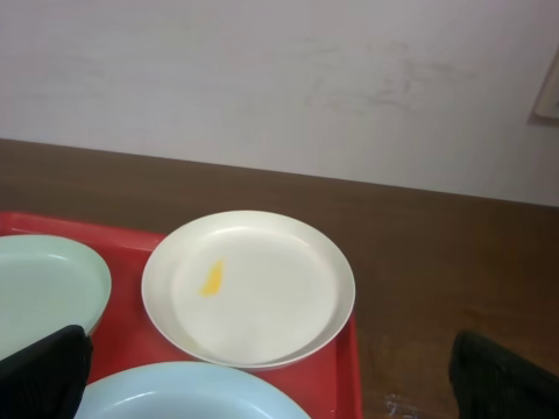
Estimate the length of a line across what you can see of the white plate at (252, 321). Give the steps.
Real size ≈ 18.6 cm
Edges: (142, 289), (354, 289)
Size in the image = 354 - 142 = 212 px
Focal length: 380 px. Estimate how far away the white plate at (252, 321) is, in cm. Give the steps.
Depth = focal length · real size / size in the image = 380 · 18.6 / 212 = 33.3 cm
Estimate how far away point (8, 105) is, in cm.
61.9
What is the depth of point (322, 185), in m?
0.598
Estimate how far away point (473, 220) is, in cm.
54.0
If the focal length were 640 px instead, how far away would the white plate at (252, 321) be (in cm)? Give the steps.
Depth = focal length · real size / size in the image = 640 · 18.6 / 212 = 56.2 cm
